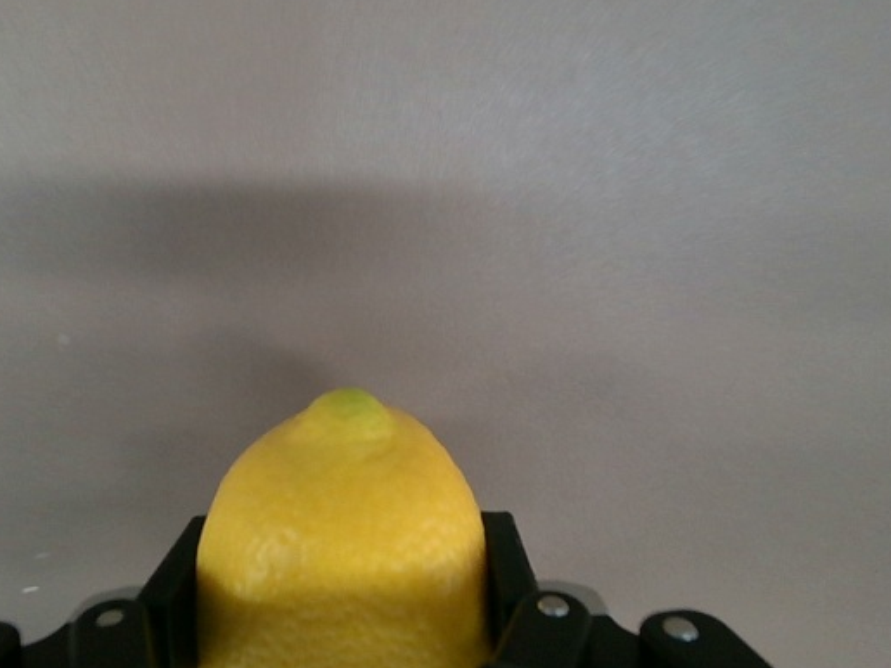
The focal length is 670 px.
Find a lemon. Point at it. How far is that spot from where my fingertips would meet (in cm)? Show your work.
Where the fingertips would meet: at (351, 542), depth ≈ 16.4 cm
Lemon: at (343, 568), depth ≈ 12.6 cm
Ahead = object depth − fingertip depth = 12.6 − 16.4 = -3.8 cm
Right of the fingertips ≈ 0.1 cm
Down from the fingertips ≈ -0.9 cm
Straight-line distance = √(ahead² + right² + down²) = √((-3.8)² + 0.1² + (-0.9)²) = 3.9 cm
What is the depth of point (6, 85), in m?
0.208
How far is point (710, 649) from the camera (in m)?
0.099
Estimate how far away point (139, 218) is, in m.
0.215
